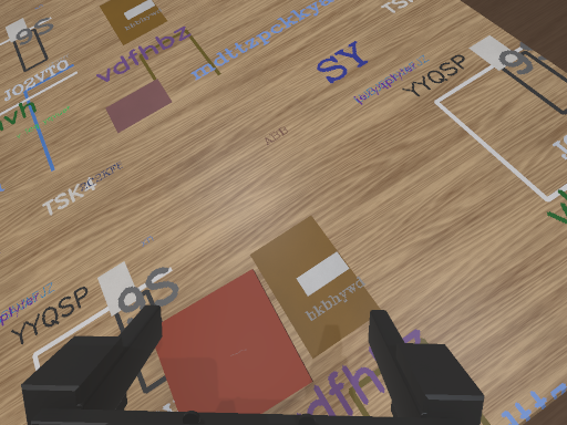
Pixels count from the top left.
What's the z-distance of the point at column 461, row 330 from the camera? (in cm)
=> 22.1 cm
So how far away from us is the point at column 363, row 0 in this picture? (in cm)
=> 35.2 cm
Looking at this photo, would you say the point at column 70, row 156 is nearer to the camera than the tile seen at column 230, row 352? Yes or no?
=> no
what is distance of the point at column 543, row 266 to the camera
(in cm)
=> 22.9 cm
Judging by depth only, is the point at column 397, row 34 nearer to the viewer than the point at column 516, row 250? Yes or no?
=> no
